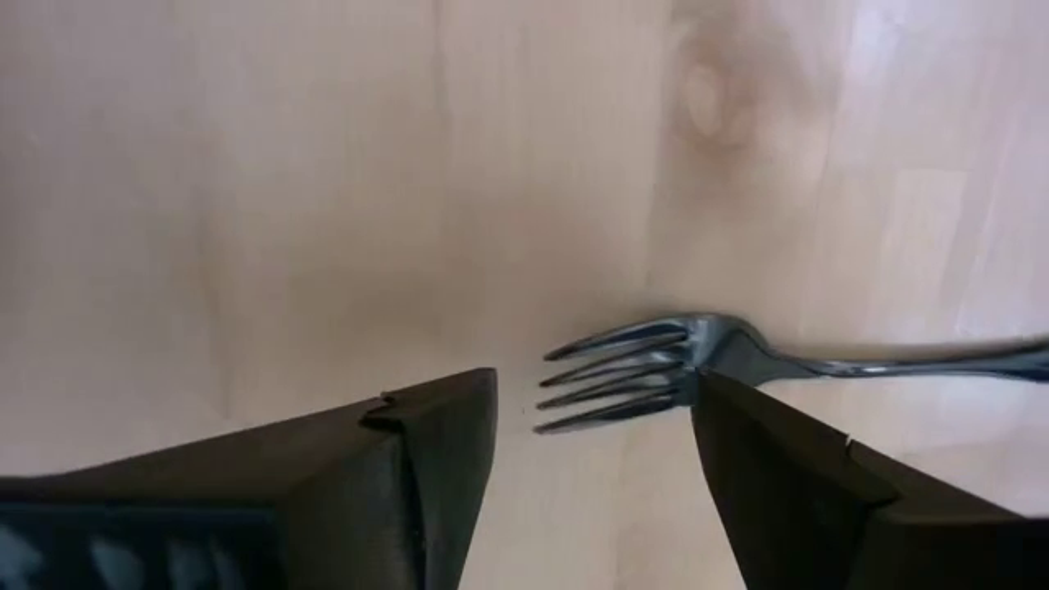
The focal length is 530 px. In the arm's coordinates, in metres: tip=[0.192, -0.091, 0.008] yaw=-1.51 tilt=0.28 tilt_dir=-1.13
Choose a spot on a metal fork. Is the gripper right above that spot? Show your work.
Metal fork: at (658, 354)
Spot straight below the gripper: (541, 350)
Offset right in the image ≈ 0.033 m
Offset up in the image ≈ -0.004 m
Image right, in the arm's axes = (cos(yaw), sin(yaw)) = (cos(-1.51), sin(-1.51)) = (0.061, -0.998)
Image up, in the arm's axes = (-sin(yaw), cos(yaw)) = (0.998, 0.061)
Move = offset right · image right + offset up · image up = 0.033 · (0.061, -0.998) + (-0.004) · (0.998, 0.061) = (-0.002, -0.033) m
Target = tip + move = (0.192, -0.091) + (-0.002, -0.033) = (0.190, -0.124) m
Length of the move = √((-0.002)² + (-0.033)²) = 0.033 m
Lined up (within 0.02 m)? 0.033 ≥ 0.02, so no
